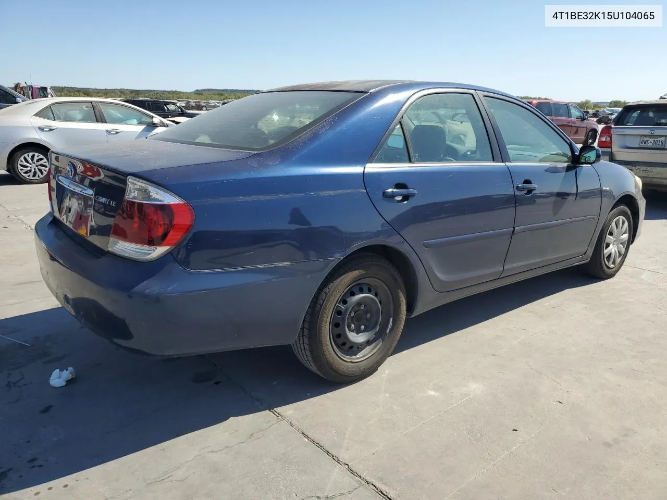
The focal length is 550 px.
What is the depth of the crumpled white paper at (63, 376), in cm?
295.3
